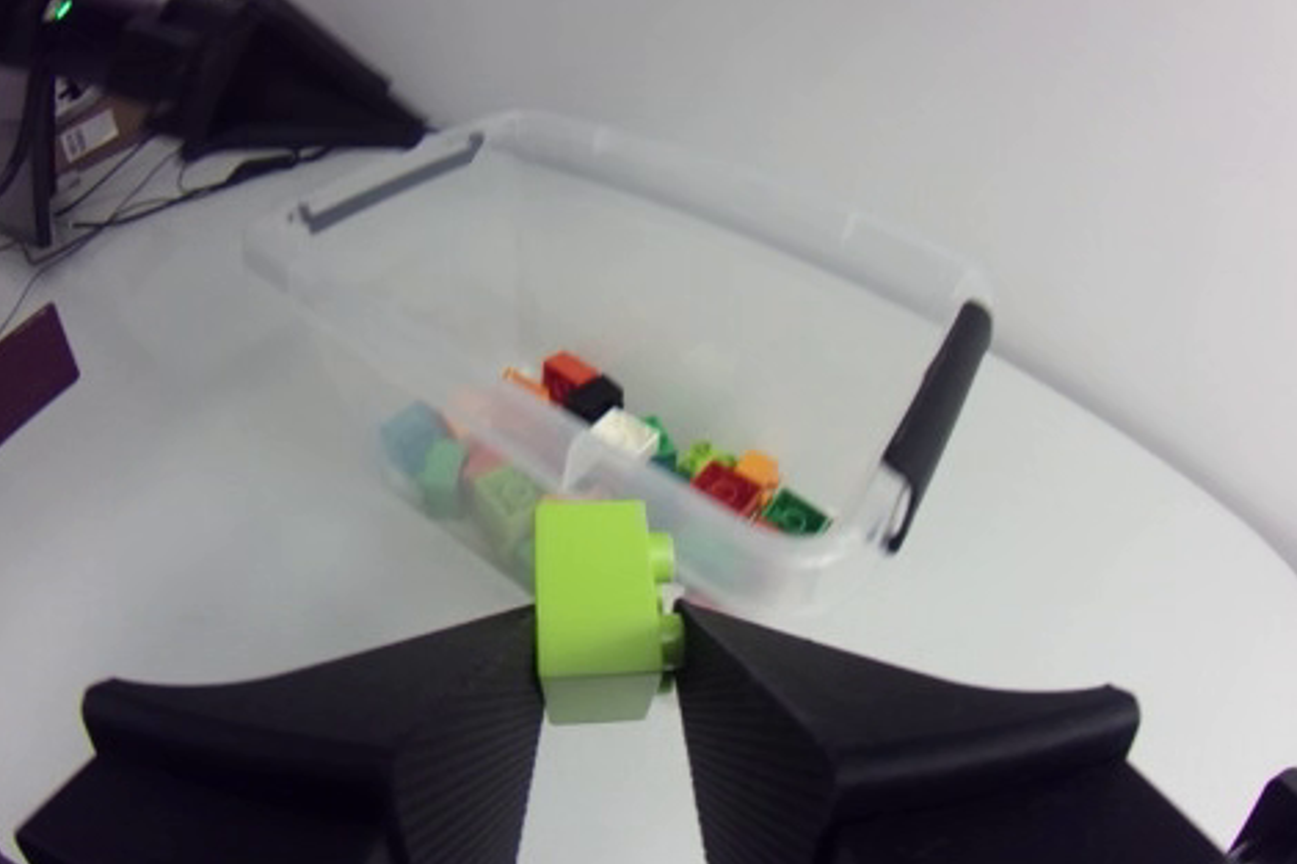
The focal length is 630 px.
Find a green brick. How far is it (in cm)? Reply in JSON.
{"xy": [605, 630], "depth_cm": 9.0}
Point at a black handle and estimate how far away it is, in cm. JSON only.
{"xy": [917, 443], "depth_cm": 14.9}
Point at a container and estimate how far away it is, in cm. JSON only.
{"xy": [785, 327], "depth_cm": 29.3}
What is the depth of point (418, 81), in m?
0.75
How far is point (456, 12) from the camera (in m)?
0.63
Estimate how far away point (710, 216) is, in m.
0.29
